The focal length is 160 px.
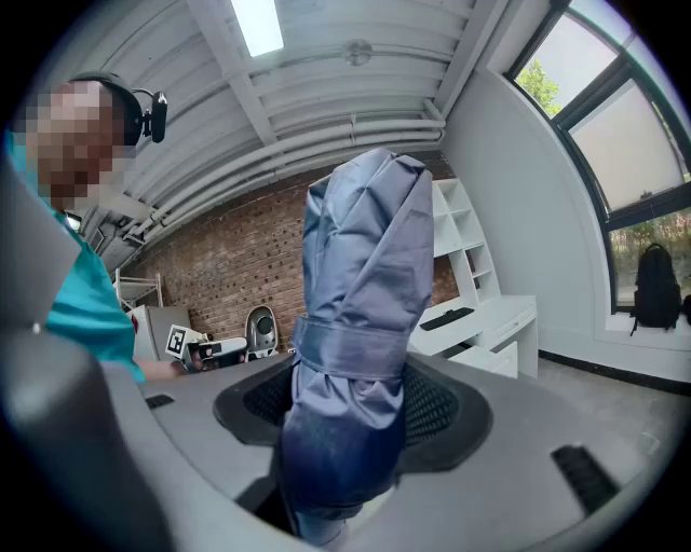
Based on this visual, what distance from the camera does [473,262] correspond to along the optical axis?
4.692 ft

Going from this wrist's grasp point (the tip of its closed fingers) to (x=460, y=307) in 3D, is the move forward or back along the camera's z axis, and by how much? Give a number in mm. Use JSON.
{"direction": "forward", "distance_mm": 1158}

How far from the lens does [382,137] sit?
4.363ft

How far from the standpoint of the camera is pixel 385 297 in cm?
8.8

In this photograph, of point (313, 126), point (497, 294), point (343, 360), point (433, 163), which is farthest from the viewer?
point (433, 163)

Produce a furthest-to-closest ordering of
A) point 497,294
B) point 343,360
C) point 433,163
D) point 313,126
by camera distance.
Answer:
point 433,163, point 313,126, point 497,294, point 343,360

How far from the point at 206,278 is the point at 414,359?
2144 millimetres

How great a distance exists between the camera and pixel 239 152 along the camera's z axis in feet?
4.49

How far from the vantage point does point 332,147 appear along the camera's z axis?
52.56 inches

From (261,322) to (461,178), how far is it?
2.67 meters

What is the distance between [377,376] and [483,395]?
0.05 m

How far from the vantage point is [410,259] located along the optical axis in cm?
9.3

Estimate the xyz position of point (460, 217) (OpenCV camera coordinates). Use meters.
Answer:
(1.120, -0.583, 1.405)

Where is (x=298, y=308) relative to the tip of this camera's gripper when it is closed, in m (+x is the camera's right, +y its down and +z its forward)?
(-0.457, 0.259, 1.363)

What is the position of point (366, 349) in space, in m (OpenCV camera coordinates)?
(0.009, 0.039, 0.081)

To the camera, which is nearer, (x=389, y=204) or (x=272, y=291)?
(x=389, y=204)

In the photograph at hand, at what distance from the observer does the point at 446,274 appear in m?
1.50

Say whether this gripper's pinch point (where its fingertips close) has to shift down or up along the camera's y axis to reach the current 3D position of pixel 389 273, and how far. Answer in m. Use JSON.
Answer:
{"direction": "up", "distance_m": 0.054}

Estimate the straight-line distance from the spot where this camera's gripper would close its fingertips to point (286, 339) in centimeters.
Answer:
155.7

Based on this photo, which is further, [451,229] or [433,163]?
[433,163]

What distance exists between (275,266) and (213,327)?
101.0cm

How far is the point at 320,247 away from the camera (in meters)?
0.10

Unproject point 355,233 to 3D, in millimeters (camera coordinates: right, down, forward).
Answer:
(4, -24, 90)

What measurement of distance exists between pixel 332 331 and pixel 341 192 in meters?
0.08

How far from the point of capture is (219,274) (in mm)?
1499

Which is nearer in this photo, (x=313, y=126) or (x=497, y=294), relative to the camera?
(x=497, y=294)

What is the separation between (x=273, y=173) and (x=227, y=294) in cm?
134.8
